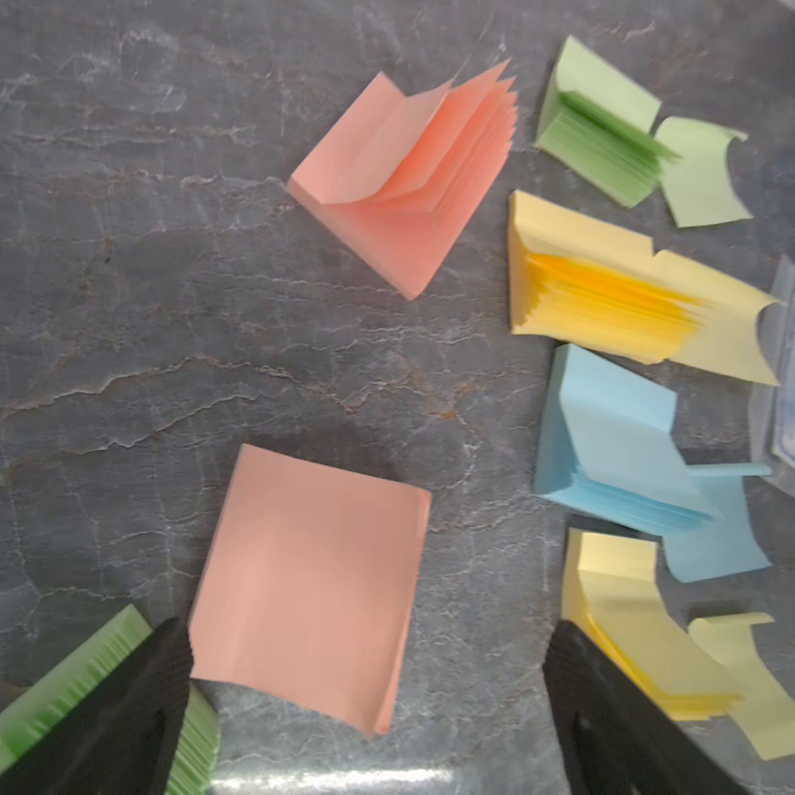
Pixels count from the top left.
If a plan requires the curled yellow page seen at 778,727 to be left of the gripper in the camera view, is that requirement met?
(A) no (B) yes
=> A
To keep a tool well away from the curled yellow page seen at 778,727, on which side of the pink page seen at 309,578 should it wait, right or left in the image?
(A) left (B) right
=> A
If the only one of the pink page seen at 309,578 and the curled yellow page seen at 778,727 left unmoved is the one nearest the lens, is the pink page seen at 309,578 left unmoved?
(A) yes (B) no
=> A
